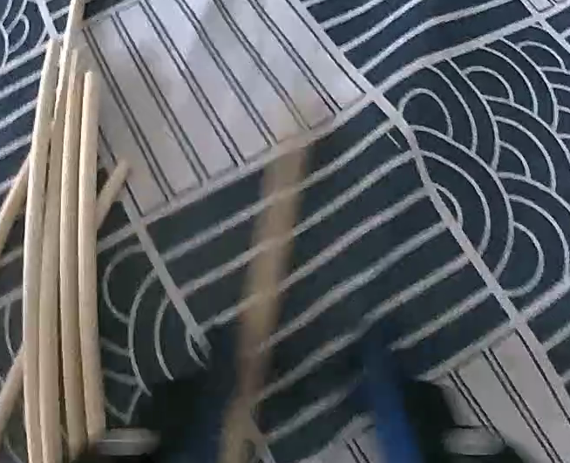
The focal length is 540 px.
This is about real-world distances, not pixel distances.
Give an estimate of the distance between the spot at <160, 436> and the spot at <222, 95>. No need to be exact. 0.10 m
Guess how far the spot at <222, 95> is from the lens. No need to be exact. 0.15 m
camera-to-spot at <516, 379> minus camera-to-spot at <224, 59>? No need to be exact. -0.03 m
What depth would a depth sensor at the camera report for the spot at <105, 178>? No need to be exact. 0.14 m
